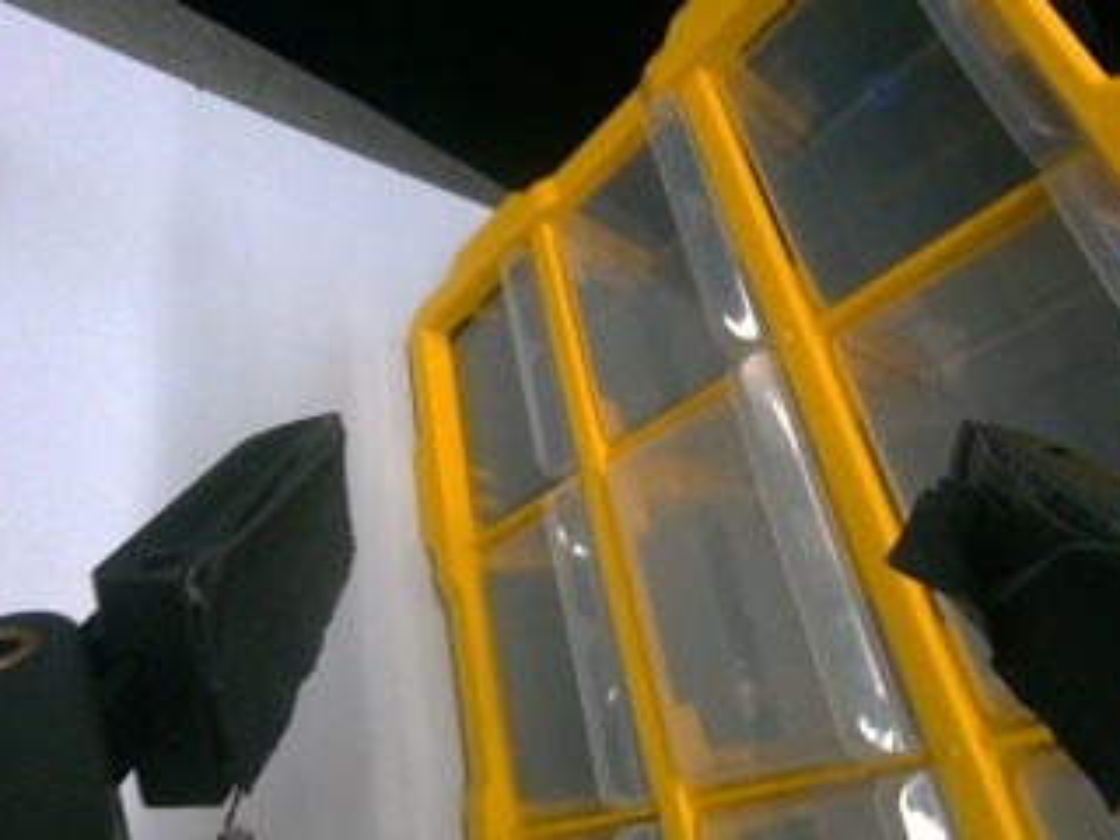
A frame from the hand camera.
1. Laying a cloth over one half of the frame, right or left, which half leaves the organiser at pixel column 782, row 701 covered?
right
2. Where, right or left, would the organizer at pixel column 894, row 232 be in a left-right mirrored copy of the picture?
left
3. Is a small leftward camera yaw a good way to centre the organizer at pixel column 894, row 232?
no
